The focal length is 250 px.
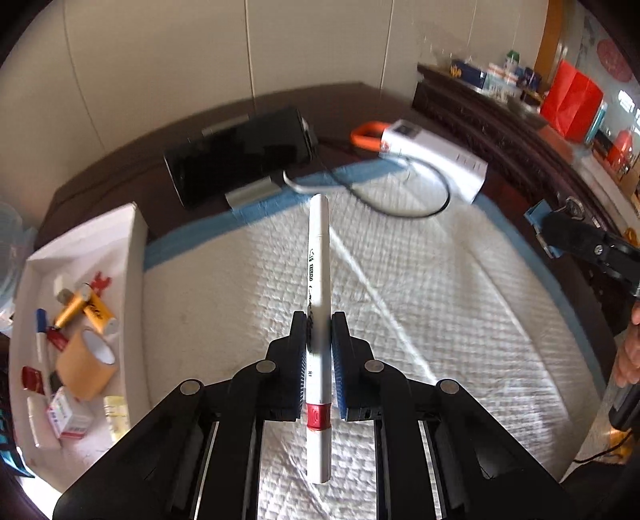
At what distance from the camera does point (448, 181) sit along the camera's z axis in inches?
10.57

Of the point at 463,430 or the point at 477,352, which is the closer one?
the point at 463,430

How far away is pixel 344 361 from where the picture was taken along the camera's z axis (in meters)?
0.08

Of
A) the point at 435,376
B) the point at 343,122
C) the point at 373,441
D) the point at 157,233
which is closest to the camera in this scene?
the point at 373,441

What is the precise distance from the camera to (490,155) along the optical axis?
50.5cm

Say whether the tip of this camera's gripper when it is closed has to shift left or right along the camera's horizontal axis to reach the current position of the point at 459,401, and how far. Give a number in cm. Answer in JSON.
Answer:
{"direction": "right", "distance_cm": 4.4}

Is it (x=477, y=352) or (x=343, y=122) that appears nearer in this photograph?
(x=477, y=352)

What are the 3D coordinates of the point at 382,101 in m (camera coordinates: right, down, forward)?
(0.144, -0.350, 0.445)

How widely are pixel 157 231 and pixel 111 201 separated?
150 mm

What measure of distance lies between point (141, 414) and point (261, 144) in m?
0.28

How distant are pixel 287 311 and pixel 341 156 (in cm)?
22.2

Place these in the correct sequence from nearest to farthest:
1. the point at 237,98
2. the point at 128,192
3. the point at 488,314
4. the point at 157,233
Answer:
the point at 488,314 < the point at 157,233 < the point at 128,192 < the point at 237,98

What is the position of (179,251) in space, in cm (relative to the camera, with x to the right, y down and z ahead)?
(-13.9, -1.0, 22.3)

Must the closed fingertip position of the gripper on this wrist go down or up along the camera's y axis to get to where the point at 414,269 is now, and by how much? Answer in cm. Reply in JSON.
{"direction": "up", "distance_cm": 2.8}

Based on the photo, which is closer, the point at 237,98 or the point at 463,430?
the point at 463,430

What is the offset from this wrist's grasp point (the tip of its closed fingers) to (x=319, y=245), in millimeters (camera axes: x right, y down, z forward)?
(2, -44, 10)

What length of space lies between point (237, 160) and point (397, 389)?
253mm

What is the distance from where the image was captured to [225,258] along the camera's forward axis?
220 mm

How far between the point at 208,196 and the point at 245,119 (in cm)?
9.4

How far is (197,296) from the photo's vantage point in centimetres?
19.8

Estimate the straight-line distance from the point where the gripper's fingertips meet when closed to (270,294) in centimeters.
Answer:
8.1

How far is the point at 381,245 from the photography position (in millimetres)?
231

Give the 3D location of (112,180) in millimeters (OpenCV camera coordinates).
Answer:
(-354, -142, 300)

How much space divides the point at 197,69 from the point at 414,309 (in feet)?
1.92

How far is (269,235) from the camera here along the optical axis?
23.5 centimetres

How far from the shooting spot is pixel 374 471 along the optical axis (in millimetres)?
125

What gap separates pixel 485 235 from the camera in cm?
24.3
